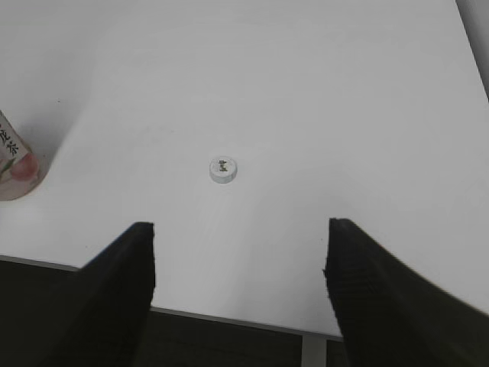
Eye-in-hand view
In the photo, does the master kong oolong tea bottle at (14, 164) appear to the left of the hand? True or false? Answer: true
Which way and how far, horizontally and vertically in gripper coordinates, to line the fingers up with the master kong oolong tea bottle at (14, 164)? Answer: left 218 mm / down 75 mm
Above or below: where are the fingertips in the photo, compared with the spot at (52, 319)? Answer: above
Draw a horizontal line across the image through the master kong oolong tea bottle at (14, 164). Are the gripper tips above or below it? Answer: below
